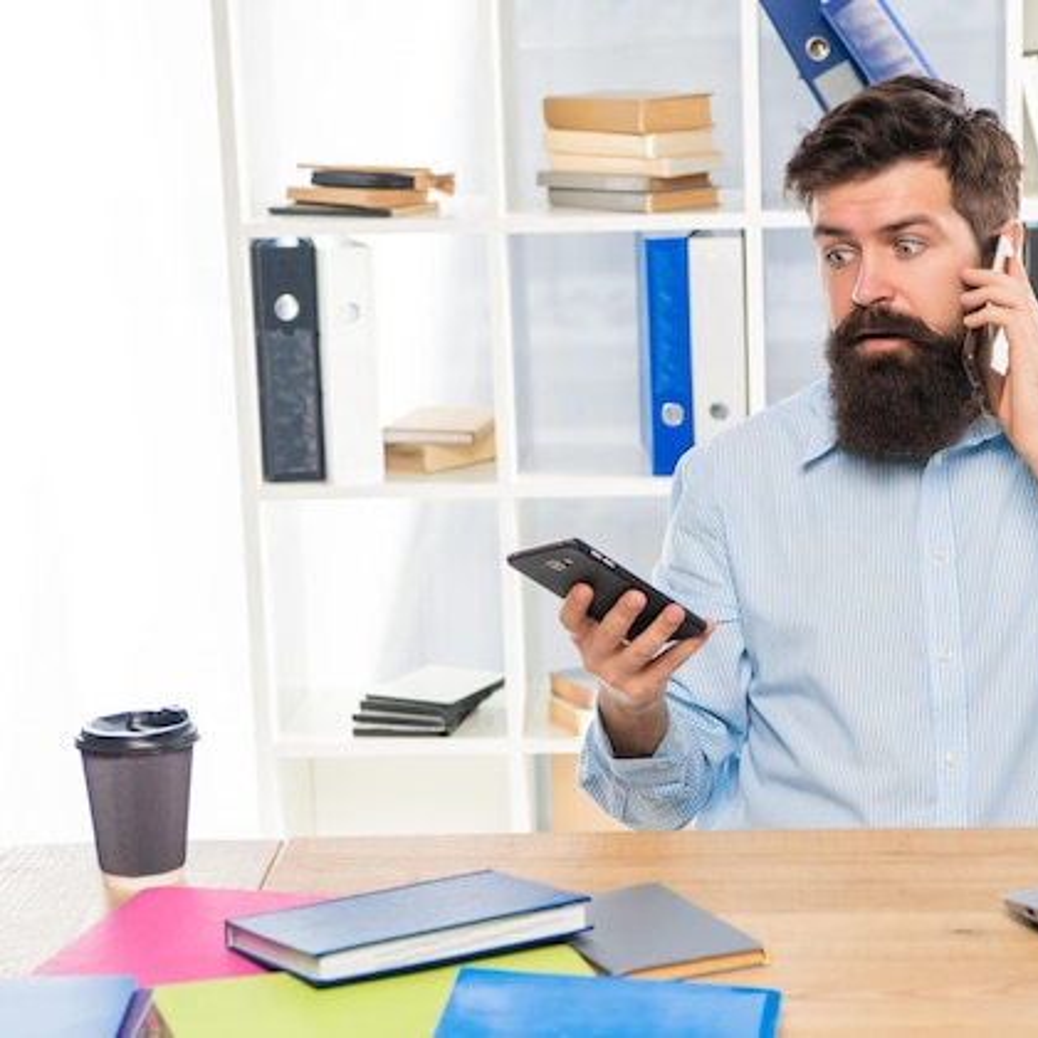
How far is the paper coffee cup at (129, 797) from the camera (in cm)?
170.0
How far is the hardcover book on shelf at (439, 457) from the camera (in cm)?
341.8
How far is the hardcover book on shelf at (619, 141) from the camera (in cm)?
325.8
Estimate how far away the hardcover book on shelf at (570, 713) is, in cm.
338.7
